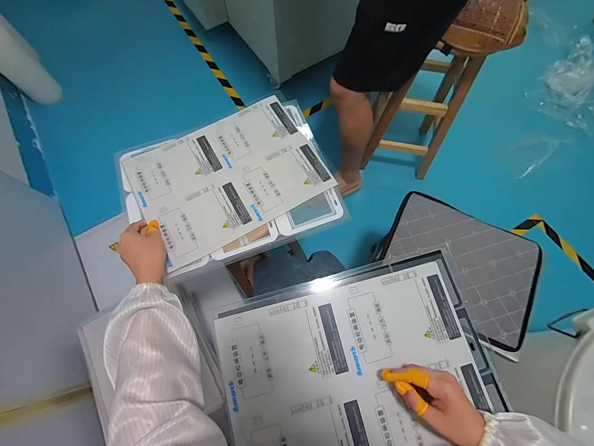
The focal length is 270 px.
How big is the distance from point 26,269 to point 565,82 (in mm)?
2537

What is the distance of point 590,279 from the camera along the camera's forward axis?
1.11m

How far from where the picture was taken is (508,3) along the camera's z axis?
2.342ft

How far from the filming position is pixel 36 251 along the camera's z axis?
1.04 meters

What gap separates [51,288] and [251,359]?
1.04 meters

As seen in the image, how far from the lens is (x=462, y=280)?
2.059 ft

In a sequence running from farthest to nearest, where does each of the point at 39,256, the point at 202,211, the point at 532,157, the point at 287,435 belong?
the point at 532,157 → the point at 39,256 → the point at 202,211 → the point at 287,435

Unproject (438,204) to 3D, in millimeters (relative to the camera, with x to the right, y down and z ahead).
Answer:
(365, -47, 704)

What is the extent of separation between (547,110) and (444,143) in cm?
48.9

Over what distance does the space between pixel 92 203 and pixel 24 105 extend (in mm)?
712

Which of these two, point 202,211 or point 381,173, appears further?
point 381,173

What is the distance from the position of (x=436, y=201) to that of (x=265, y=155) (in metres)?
0.46

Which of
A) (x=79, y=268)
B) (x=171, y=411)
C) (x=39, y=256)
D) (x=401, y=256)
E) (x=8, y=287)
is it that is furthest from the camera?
(x=79, y=268)

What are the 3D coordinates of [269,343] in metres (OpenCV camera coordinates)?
(-0.041, 0.182, 0.412)

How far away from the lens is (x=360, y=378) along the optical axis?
400 millimetres

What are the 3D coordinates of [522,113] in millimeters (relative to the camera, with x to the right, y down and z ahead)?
(1130, -546, 1366)

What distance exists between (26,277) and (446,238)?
133.5cm

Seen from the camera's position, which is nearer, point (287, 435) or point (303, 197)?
point (287, 435)

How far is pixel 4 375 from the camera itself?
2.335 feet

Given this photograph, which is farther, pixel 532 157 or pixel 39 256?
pixel 532 157

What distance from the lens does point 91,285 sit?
3.939ft

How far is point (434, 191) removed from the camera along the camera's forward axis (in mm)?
1778

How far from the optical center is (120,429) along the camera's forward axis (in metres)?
0.31
